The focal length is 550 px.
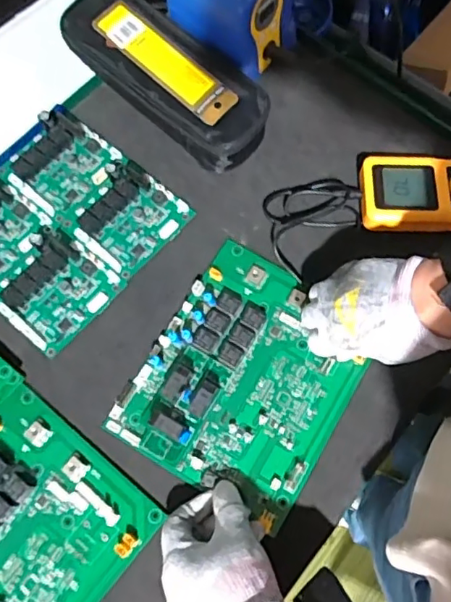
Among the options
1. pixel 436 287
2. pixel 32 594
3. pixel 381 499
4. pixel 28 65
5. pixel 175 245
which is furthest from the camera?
pixel 28 65

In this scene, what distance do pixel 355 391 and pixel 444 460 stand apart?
11.5 centimetres

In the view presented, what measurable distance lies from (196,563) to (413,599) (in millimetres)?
169

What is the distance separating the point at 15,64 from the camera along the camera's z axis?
84.0cm

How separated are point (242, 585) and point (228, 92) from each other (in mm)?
419

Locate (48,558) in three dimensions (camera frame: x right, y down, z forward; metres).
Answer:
(-0.136, 0.203, 0.465)

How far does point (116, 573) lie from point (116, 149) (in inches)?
15.15

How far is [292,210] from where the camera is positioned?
539mm

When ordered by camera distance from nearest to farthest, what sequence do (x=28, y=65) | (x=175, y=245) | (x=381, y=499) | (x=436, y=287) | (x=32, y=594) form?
(x=436, y=287), (x=32, y=594), (x=175, y=245), (x=381, y=499), (x=28, y=65)

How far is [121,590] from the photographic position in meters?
0.452

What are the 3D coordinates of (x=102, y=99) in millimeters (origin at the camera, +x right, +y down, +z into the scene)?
(-125, -210, 590)

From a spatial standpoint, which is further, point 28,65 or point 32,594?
point 28,65

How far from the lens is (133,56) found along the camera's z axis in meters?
0.555

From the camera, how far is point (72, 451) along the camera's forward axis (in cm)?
48.7

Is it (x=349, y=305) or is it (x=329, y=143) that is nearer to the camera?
(x=349, y=305)

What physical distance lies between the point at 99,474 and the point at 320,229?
0.964 ft

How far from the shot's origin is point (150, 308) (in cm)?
52.4

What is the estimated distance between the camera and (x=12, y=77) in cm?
85.1

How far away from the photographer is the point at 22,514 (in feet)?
1.560

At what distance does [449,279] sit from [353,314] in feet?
0.237

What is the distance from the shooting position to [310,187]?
54.1 centimetres

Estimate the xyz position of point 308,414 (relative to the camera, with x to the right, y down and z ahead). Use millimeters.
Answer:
(74, 98, 477)
